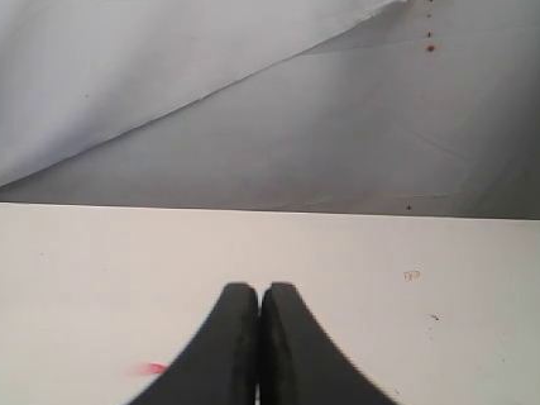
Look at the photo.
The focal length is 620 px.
- Tell me the distance between point x=42, y=332 and point x=382, y=201. In inches, please.
= 23.8
- I'm trying to figure out if point x=372, y=358 or point x=530, y=132 is closer to the camera. Which?
= point x=372, y=358
- Report the depth value at point x=77, y=168. In inches, please.
= 39.0
- Point x=151, y=70 — depth (inches)?
= 35.9
- How far do you reckon point x=151, y=70 is from point x=77, y=168 (inches)?
= 8.3
- Depth to point x=180, y=110, please. In inches, please.
= 36.9
- Is point x=382, y=201 more distant from the camera than 54 in? Yes or no?
= No
